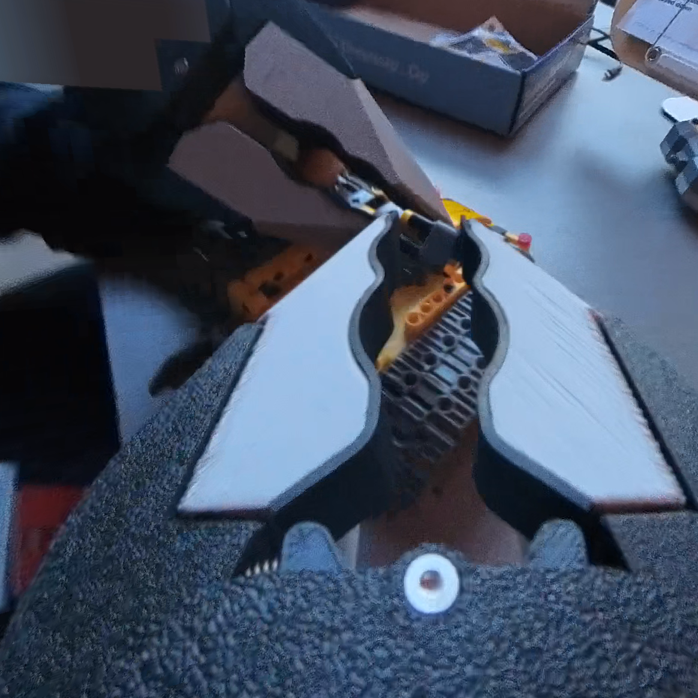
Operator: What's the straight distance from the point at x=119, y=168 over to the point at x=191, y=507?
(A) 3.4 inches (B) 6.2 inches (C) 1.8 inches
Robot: (B)
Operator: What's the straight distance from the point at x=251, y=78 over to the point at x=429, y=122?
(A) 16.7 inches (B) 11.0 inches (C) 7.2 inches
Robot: (B)
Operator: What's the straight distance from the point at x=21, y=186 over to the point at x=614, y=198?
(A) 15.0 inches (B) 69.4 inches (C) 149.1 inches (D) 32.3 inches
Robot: (A)
